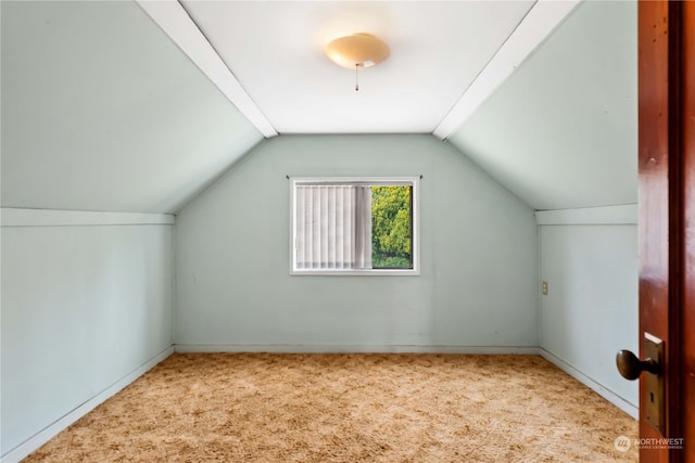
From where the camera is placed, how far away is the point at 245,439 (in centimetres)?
206

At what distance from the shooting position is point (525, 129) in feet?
7.87

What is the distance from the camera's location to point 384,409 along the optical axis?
240 centimetres

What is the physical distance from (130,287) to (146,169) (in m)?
1.04

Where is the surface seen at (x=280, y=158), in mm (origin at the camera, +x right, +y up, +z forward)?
(-656, 715, 3559)

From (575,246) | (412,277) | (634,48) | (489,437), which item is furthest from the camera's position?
(412,277)

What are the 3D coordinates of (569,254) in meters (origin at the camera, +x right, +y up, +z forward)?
(1.82, -0.19, 2.97)

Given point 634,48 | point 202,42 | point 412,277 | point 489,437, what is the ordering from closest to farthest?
point 634,48
point 202,42
point 489,437
point 412,277

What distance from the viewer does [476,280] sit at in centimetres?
349

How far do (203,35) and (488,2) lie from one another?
1.29 metres

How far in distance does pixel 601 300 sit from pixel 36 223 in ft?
11.8

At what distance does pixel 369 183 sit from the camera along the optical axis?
11.8 ft

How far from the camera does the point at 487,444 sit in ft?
6.63

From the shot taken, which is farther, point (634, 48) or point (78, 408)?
point (78, 408)

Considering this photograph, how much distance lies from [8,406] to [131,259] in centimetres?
126

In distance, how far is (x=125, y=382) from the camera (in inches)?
109

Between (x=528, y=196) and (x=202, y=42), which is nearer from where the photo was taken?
(x=202, y=42)

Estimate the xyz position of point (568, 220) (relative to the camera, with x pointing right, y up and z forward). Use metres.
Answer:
(1.79, 0.09, 2.94)

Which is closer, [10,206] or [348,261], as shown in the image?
[10,206]

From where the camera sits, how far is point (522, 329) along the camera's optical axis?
3.45m

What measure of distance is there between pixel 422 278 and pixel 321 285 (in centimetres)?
99

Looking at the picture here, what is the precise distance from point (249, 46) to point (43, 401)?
2.26 metres

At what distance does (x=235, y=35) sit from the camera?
1735 millimetres
